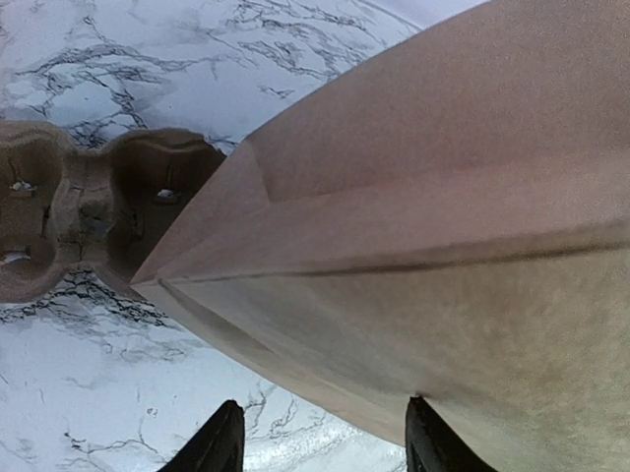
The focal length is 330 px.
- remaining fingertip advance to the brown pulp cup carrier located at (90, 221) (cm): 8
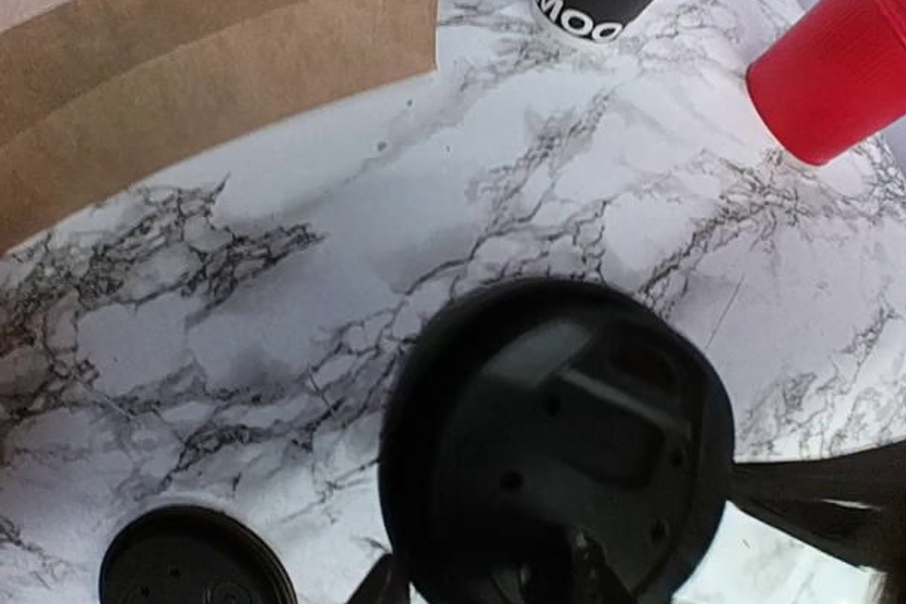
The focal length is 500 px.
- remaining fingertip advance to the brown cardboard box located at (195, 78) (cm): 14
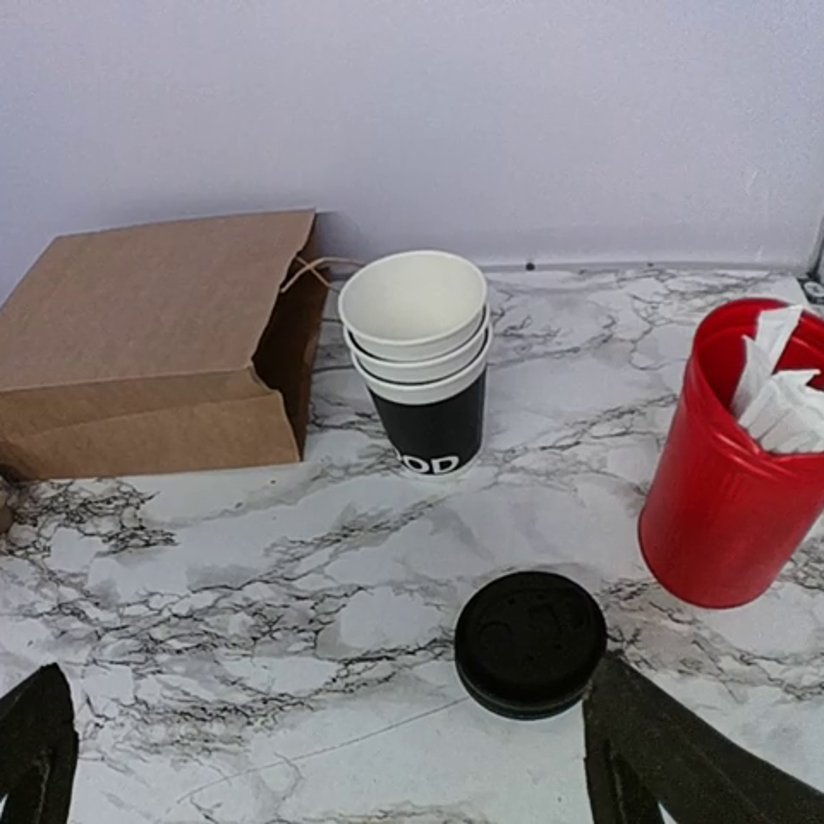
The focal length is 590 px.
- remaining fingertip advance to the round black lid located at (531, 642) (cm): 14
